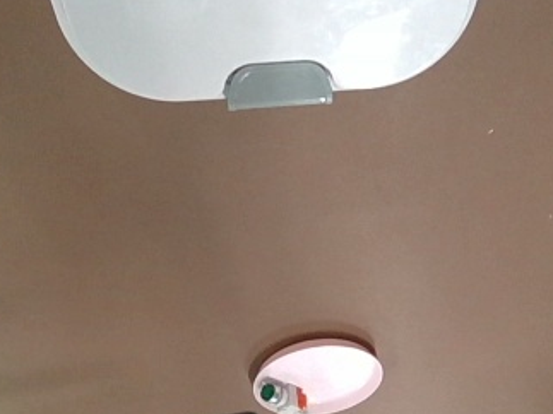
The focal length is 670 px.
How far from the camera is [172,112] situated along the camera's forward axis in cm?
59.4

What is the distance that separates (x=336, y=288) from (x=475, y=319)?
0.214 m

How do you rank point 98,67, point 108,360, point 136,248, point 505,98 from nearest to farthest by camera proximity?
point 98,67 < point 505,98 < point 136,248 < point 108,360

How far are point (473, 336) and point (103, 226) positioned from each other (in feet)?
1.697

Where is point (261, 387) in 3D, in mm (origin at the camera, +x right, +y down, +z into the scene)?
(-21, 247, 895)

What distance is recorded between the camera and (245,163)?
2.104 feet

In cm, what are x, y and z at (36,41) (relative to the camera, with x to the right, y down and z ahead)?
(-18.3, -12.5, 53.9)

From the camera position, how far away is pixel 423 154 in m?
0.655

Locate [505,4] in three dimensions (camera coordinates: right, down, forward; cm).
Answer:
(19.0, -16.7, 54.9)

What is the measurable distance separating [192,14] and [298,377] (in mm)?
629

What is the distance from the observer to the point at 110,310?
30.51 inches

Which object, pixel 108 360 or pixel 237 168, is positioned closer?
pixel 237 168

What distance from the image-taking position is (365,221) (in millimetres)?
712

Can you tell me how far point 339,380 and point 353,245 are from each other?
0.268 metres

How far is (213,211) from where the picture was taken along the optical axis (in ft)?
2.233

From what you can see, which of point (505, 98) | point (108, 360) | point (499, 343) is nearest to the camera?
point (505, 98)

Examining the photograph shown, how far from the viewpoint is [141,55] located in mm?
389

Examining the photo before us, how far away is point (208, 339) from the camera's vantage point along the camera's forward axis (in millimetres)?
834

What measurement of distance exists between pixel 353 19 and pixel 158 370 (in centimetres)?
61.4

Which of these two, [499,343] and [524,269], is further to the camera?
[499,343]

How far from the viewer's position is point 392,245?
74.3cm

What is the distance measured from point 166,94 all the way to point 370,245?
388 mm

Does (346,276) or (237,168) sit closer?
(237,168)
